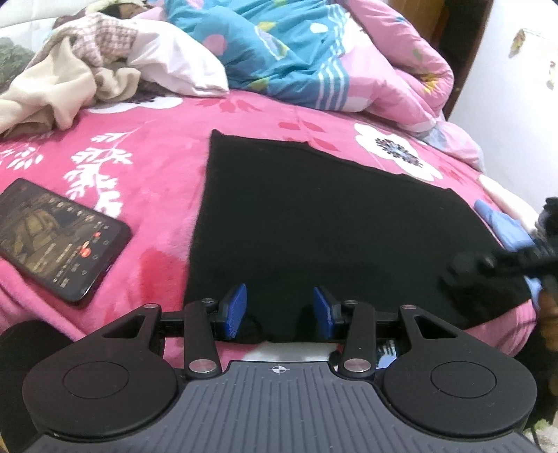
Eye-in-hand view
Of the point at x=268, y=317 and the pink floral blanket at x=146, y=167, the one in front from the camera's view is the point at x=268, y=317.
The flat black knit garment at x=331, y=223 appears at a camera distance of 242mm.
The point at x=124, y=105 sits 352mm from the camera.
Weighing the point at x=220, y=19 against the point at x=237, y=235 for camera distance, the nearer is the point at x=237, y=235.
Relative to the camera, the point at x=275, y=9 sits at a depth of 572mm.
